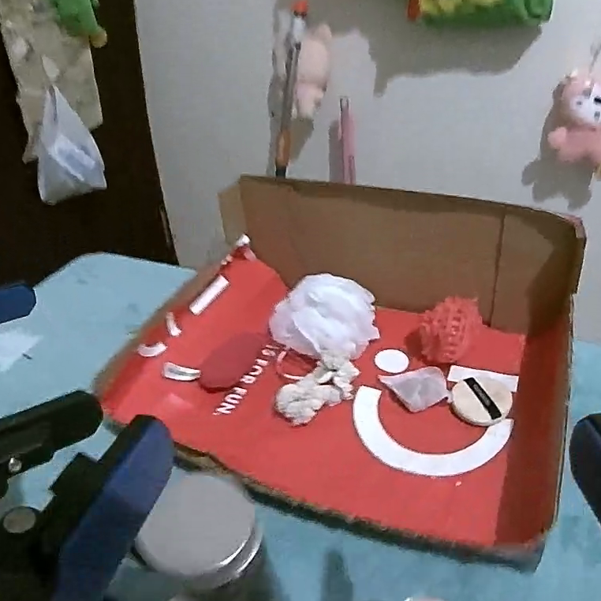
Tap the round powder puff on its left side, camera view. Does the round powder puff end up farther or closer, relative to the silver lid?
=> farther
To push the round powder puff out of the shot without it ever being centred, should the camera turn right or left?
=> left
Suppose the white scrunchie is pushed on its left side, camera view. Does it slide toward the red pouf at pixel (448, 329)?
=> yes
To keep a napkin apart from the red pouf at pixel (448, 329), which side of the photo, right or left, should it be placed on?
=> left
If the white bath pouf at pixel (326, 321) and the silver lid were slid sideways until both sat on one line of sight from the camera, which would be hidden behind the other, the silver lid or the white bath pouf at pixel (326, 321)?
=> the white bath pouf
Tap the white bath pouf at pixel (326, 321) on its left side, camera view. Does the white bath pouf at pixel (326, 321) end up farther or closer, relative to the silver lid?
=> farther
